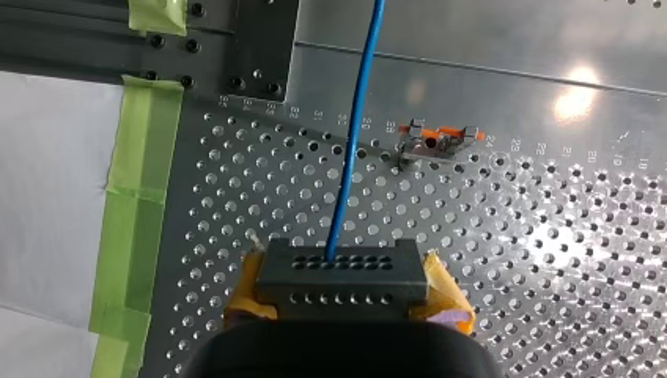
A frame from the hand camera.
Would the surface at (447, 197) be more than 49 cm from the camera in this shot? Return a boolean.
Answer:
false
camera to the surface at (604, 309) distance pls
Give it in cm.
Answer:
37.7 cm
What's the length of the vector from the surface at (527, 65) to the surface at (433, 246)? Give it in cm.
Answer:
16.2 cm
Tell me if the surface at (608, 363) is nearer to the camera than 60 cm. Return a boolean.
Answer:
true
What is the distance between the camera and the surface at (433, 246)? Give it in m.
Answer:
0.384 m
